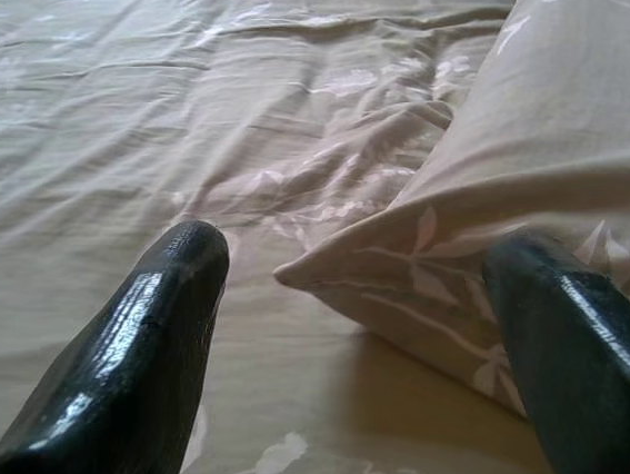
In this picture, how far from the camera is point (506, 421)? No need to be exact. Approx. 26 cm.
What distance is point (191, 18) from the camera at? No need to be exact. Approx. 66 cm.
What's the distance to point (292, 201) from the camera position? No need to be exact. Approx. 39 cm.
